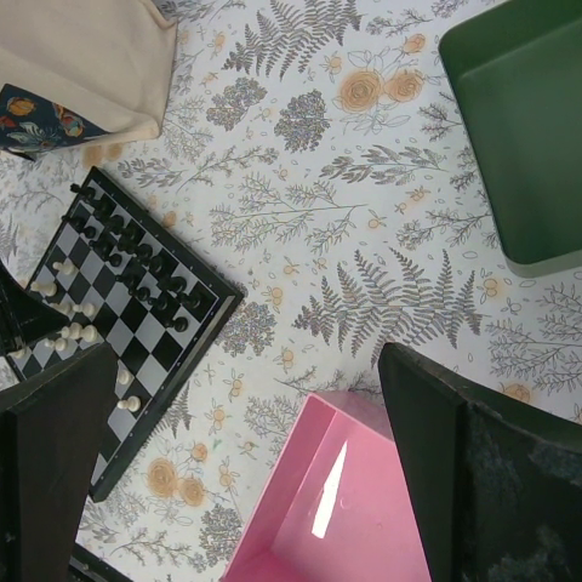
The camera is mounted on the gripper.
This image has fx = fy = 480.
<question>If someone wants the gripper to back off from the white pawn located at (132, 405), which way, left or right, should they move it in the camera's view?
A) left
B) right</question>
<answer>B)</answer>
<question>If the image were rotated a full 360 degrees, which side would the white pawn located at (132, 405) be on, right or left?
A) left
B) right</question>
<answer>A)</answer>
